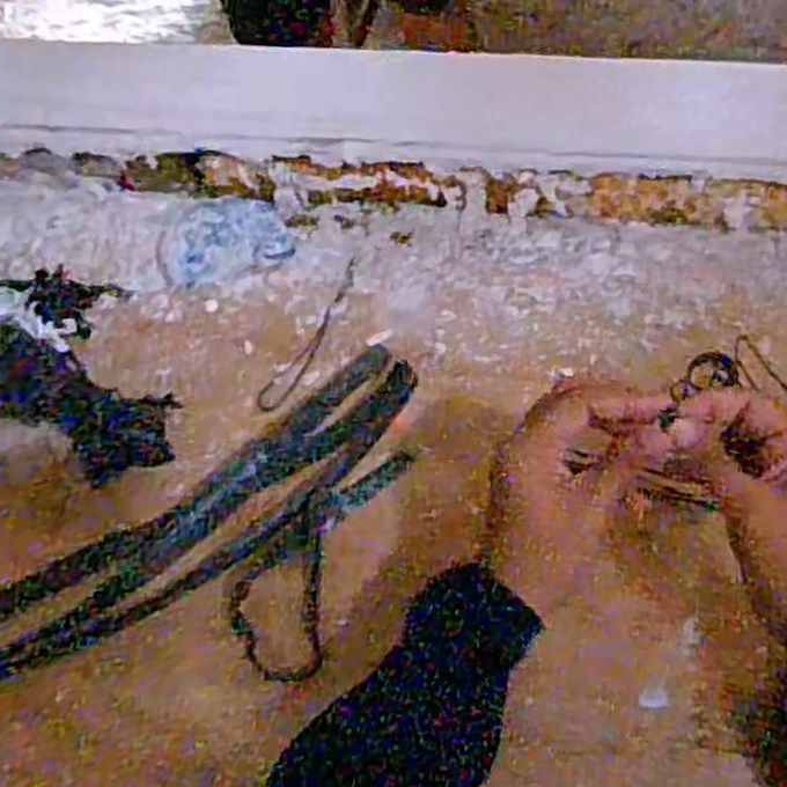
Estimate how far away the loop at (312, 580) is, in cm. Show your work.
Endpoints: (293, 523), (291, 682)
Physical size ≈ 8.7 cm
Size in the image = √((293 − 291)² + (682 − 523)²) = 159 px
Focal length ≈ 850 px
Distance = focal length × physical size / size in the image = 850 × 8.7 / 159 = 46.5 cm
